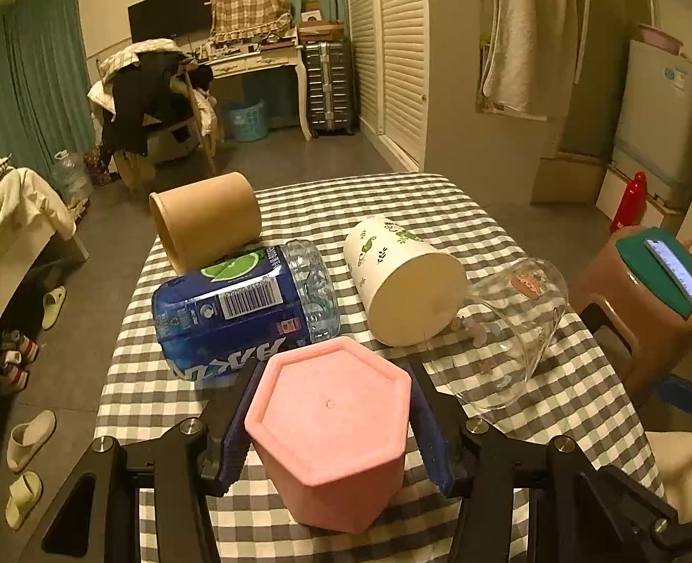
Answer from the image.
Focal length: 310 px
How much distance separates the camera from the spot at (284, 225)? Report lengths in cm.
33.3 cm

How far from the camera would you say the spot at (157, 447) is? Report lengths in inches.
2.5 in

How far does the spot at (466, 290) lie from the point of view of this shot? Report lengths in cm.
19.9 cm

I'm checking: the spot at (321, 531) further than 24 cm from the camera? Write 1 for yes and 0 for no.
0

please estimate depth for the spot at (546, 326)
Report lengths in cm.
15.5 cm

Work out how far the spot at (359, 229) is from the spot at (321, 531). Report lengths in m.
0.202 m

